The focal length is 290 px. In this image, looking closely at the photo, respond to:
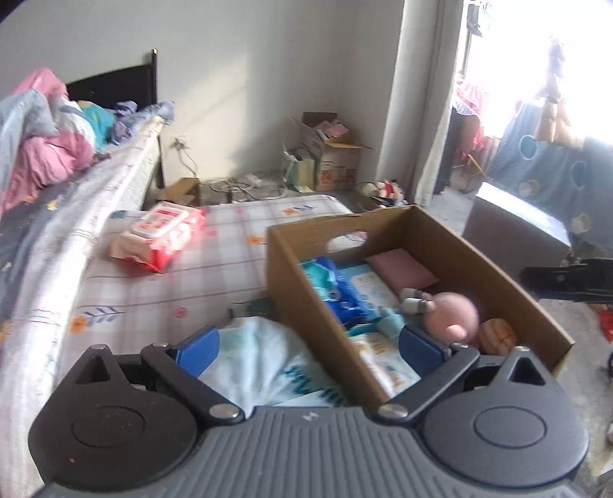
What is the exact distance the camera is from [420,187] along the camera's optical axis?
5.339ft

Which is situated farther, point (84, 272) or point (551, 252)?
point (551, 252)

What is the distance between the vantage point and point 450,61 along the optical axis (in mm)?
1138

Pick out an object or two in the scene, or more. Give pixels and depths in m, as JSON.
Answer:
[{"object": "pale blue plastic bag", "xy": [261, 360], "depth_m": 0.225}, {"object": "checked sheet", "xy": [161, 291], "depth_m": 0.403}, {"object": "open cardboard box", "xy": [291, 284], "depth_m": 0.321}, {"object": "rolled orange-patterned cloth", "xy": [498, 335], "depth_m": 0.315}]

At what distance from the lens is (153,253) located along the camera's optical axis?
0.414 metres

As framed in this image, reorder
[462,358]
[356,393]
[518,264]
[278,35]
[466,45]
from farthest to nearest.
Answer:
[466,45]
[278,35]
[518,264]
[356,393]
[462,358]

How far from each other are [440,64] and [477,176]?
4.122ft

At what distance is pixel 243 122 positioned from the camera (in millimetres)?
1682

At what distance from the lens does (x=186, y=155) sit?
1680 millimetres

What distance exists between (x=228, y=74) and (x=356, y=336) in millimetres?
1772

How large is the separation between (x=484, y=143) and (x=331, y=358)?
8.604ft

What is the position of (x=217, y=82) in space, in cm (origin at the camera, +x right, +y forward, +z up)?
(-57.8, 145.9, 111.2)

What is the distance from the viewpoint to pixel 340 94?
174.5 cm

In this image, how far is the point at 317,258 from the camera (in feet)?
1.432

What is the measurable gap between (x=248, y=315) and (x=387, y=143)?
1452 millimetres

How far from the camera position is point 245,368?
214 mm

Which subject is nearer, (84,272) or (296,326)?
(296,326)

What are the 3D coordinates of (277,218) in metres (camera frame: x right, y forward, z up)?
(-0.070, 0.607, 0.092)
